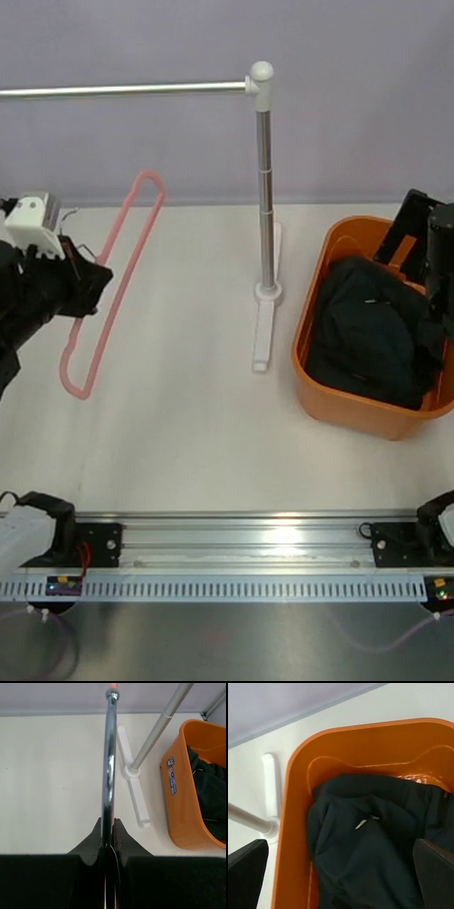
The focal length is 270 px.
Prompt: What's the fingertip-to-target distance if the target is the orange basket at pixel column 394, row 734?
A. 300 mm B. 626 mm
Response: A

